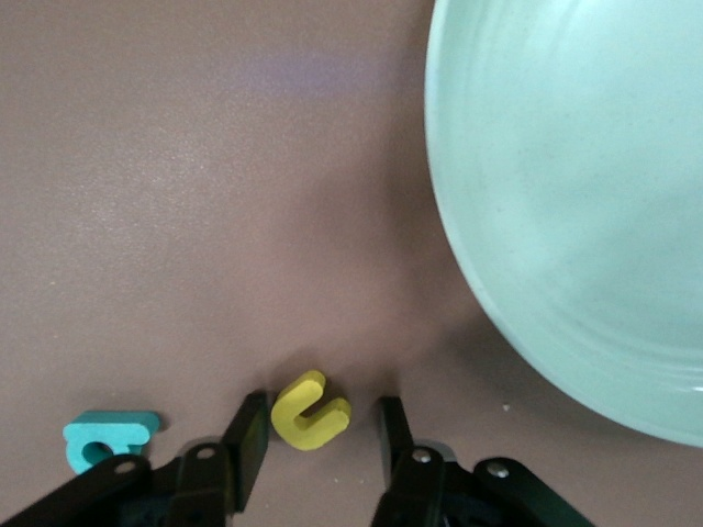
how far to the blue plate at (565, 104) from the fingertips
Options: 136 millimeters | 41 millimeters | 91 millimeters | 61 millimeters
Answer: 136 millimeters
